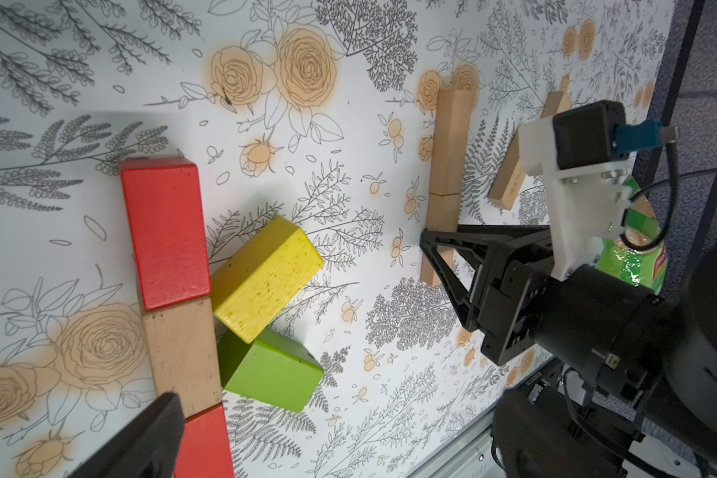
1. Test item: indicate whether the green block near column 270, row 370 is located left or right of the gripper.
left
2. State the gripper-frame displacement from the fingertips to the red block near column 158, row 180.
left 7.1 centimetres / up 4.3 centimetres / forward 6.2 centimetres
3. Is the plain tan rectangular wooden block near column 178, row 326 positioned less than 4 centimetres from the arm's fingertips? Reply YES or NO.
NO
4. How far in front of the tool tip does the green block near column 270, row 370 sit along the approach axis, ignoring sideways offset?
6.6 centimetres
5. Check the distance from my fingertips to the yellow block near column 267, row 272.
8.4 centimetres
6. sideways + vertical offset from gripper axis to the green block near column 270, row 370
left 3.6 centimetres / down 6.4 centimetres
